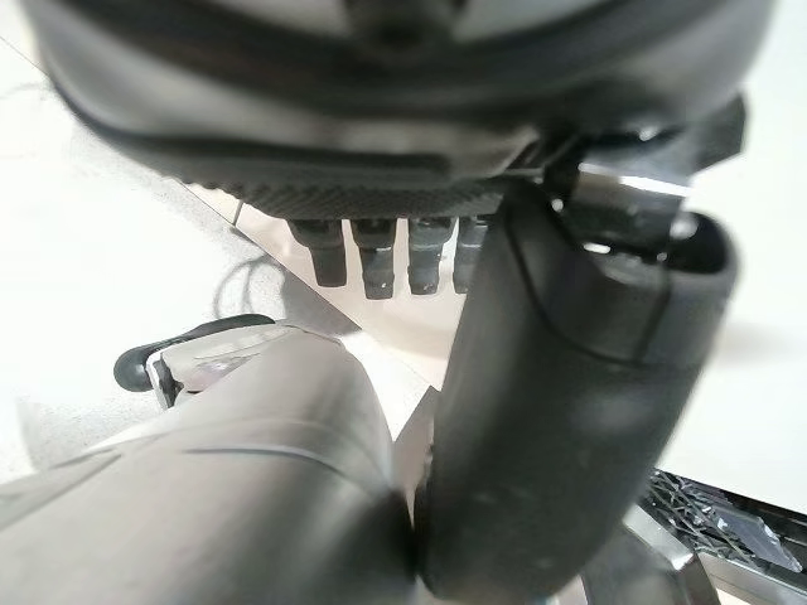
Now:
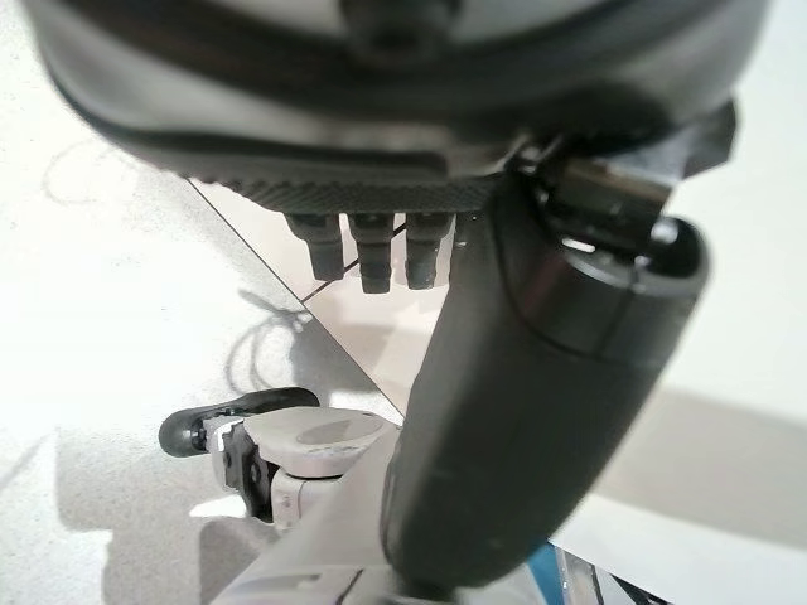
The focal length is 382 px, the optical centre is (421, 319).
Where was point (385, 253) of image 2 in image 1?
on the gripper
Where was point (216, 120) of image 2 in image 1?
on the gripper
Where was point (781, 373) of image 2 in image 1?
hidden
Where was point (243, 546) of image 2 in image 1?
hidden
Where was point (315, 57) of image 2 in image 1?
on the gripper
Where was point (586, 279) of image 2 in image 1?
on the gripper
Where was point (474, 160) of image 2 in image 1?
on the gripper
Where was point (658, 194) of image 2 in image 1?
on the gripper
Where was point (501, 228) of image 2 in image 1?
on the gripper
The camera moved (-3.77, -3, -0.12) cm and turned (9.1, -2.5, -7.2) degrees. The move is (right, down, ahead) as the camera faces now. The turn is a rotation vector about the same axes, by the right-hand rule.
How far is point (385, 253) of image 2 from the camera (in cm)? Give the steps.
In image 1: it moves with the camera, so can't triangulate
Depth ≈ 15.6 cm
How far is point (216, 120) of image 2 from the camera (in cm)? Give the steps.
In image 1: it moves with the camera, so can't triangulate
Depth ≈ 5.1 cm
